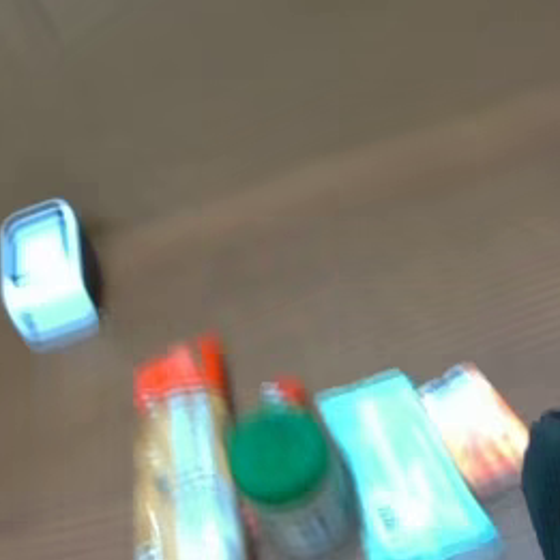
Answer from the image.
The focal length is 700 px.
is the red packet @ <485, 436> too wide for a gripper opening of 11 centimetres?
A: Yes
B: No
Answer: B
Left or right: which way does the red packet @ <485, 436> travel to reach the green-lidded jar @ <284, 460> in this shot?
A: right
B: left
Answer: B
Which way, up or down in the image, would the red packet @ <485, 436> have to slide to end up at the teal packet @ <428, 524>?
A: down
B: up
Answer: A
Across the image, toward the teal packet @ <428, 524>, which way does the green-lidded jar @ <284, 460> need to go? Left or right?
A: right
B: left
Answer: A
